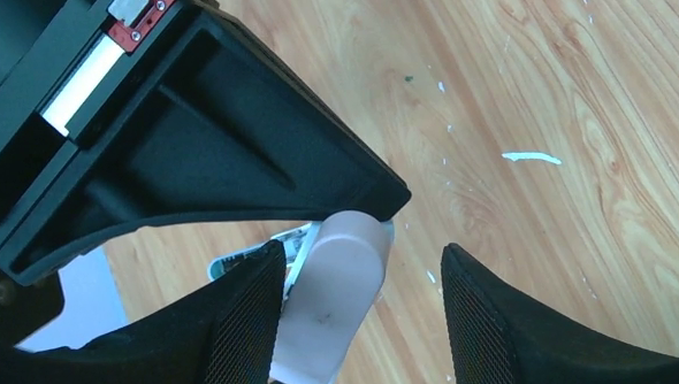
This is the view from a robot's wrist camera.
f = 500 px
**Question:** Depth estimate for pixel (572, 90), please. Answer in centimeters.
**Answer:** 25.5

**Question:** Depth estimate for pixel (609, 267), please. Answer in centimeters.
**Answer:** 25.4

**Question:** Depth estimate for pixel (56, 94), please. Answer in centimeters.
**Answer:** 13.2

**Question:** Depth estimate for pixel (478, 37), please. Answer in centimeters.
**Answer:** 28.7

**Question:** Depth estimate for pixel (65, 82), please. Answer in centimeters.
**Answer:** 13.1

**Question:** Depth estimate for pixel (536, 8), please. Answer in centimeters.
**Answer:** 26.2

